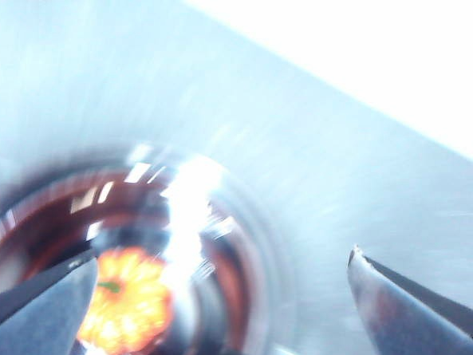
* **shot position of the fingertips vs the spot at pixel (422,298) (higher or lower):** Higher
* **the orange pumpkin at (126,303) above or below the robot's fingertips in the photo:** Below
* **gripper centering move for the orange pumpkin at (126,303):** Left 73 mm, down 105 mm
